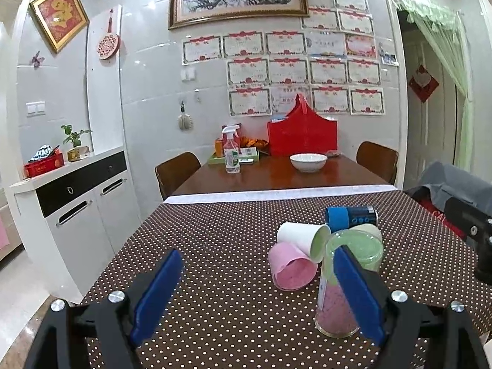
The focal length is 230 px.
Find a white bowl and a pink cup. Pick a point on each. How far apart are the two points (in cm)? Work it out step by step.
White bowl: at (306, 166), depth ≈ 94.8 cm
Pink cup: at (292, 269), depth ≈ 33.2 cm
Offset in the image plane ≈ 27.2 cm
Depth offset = 94.8 - 33.2 = 61.6 cm
Straight-line distance = sqrt(offset in the image plane^2 + depth offset^2) = sqrt(27.2^2 + 61.6^2) = 67.3 cm
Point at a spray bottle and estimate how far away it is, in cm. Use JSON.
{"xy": [231, 148], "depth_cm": 102.1}
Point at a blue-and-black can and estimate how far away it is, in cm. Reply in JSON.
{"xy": [341, 218], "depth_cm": 44.1}
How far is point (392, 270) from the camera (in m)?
0.343
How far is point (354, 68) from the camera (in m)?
1.307
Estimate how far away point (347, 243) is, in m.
0.225
